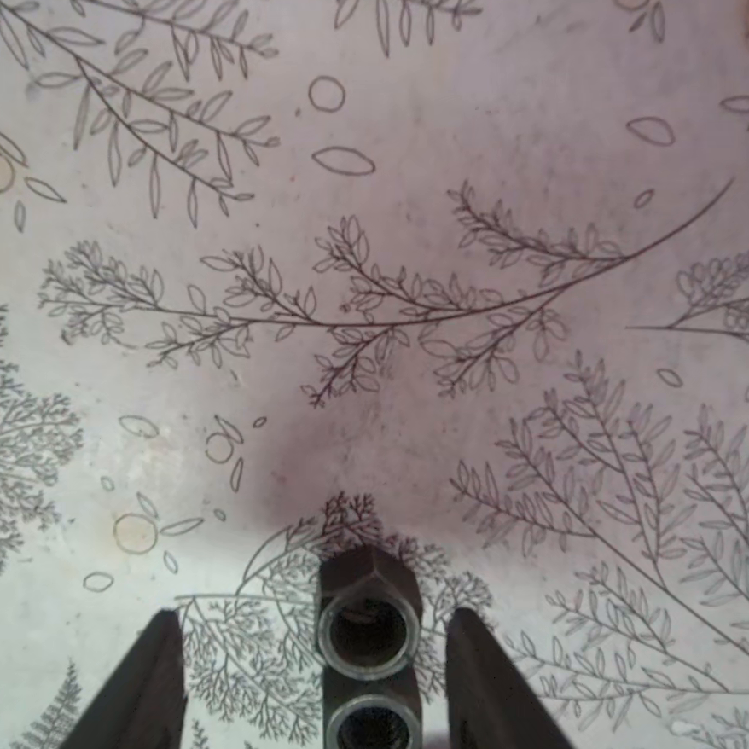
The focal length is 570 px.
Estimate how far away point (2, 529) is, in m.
0.12
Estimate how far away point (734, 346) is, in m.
0.11
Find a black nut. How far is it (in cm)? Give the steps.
Pixel: (367, 585)
Edges: (319, 611), (422, 614)
Span in the image = sqrt((422 - 319)^2 + (614 - 611)^2) = 103 px
Real span: about 2.0 cm
Depth = focal length * real span / span in the image = 570 * 2.0 / 103 = 11.1 cm
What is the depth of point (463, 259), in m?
0.11
